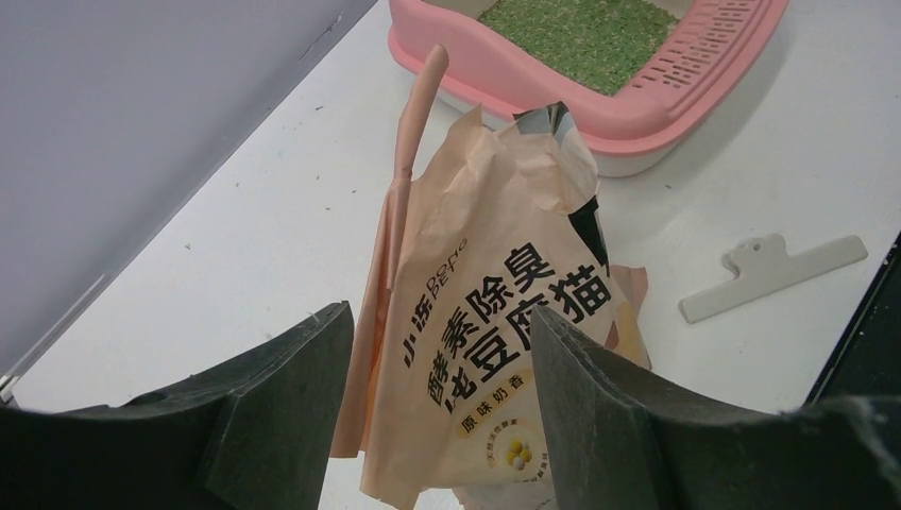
Swiping the flat white plastic clip away from the gripper: right or left, from the camera's view?
A. left
B. right

B.

Suppose I mirror this picture across its vertical axis. Would the flat white plastic clip then appear on the right or left?
A. right
B. left

B.

